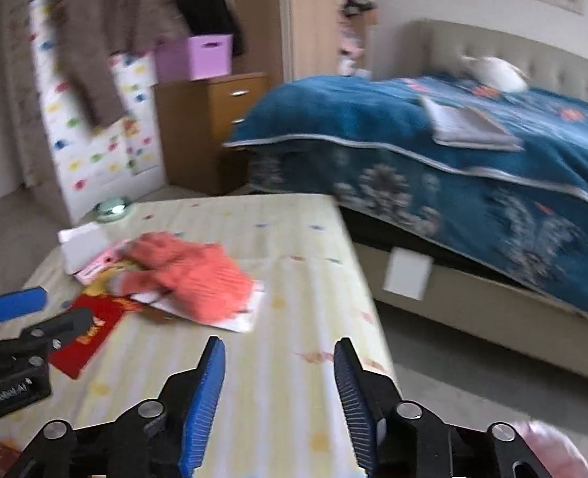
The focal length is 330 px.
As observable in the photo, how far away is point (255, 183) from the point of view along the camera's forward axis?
30.02 inches

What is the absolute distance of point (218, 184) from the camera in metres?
1.547

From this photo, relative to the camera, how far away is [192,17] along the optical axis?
4.512ft

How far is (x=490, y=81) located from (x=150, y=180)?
2.026m

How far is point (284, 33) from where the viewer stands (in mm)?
1394

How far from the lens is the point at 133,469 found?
4.9cm

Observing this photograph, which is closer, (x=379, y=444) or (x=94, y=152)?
(x=379, y=444)

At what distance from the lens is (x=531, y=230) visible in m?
0.448

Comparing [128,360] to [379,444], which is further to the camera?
[128,360]

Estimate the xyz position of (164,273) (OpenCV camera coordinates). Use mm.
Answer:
(-121, 31, 288)

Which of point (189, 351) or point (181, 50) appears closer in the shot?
point (189, 351)

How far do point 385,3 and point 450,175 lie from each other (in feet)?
7.645

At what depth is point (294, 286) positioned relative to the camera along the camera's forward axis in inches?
13.53

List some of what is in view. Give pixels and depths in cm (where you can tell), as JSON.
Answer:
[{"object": "red packet", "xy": [92, 335]}, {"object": "pink-lined trash bin", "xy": [561, 468]}, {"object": "yellow striped table", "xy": [290, 384], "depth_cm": 23.9}, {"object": "blue patterned quilt", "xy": [487, 161], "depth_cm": 44.6}]

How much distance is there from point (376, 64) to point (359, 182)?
2158 mm

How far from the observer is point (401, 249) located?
0.633m

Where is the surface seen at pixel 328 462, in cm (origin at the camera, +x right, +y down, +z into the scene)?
(2.4, 14.7, 18.1)

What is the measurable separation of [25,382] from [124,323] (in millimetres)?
199
